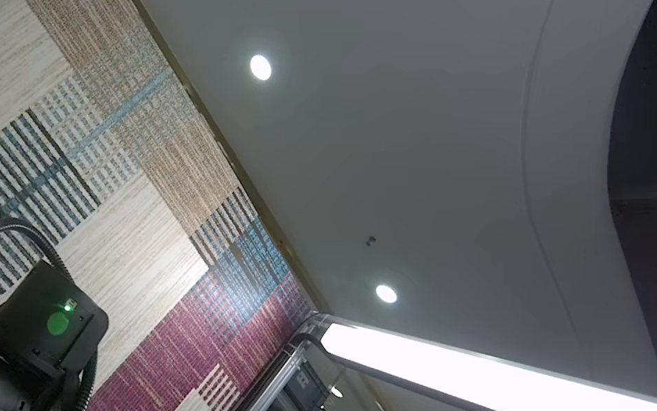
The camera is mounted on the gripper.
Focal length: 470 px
Prompt: In this picture, how far from the camera is the point at (603,407)?
Response: 61.7cm

Prompt: the depth at the point at (603,332)?
Response: 228.2cm

Prompt: Estimate depth: the point at (455,81).
Response: 185.2cm

